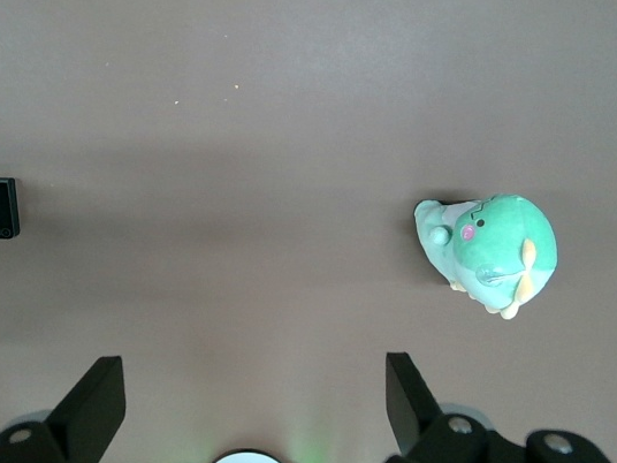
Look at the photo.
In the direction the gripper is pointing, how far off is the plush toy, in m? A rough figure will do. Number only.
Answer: 0.29
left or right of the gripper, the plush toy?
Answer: right
